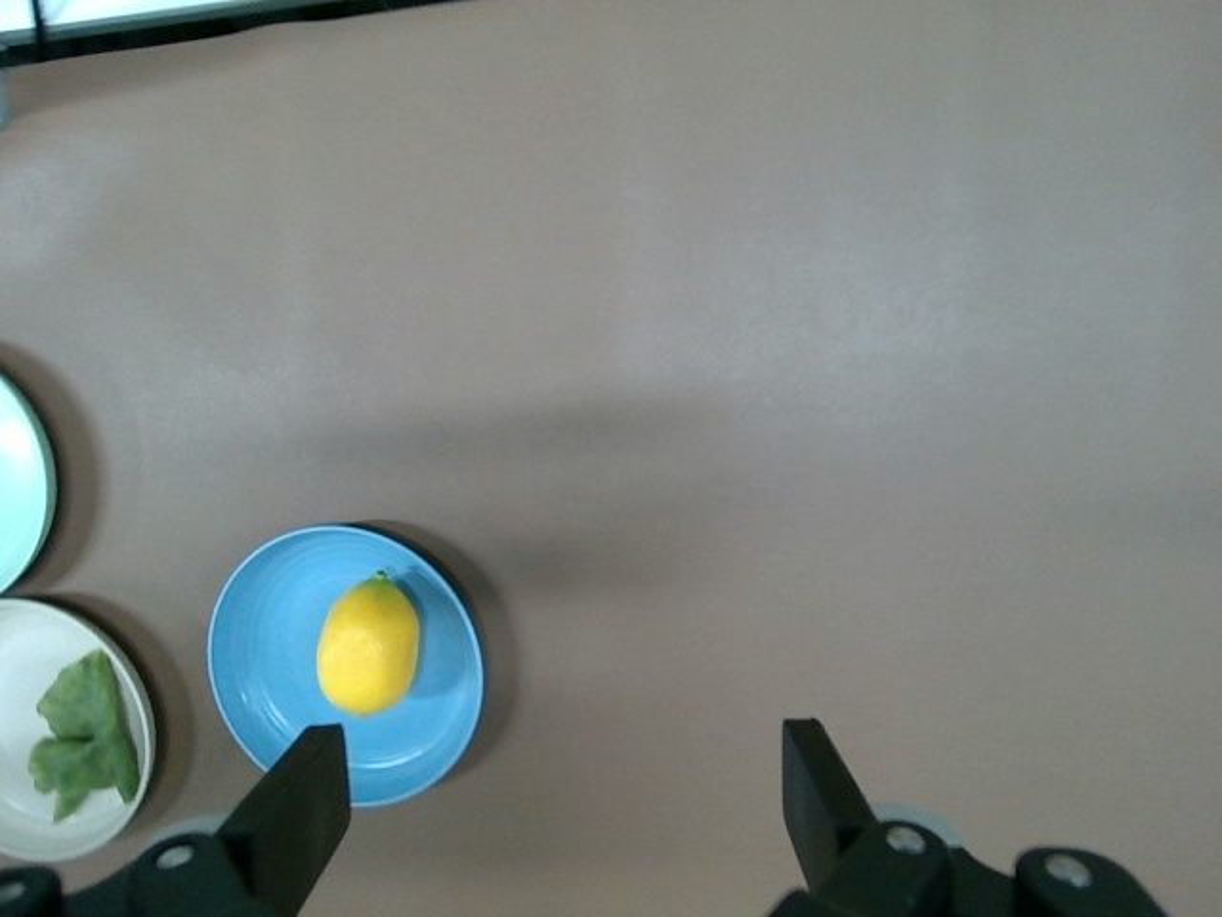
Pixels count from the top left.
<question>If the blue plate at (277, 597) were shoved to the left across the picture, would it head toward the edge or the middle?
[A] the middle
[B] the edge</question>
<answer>B</answer>
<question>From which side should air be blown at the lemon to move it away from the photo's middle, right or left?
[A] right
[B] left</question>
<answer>A</answer>
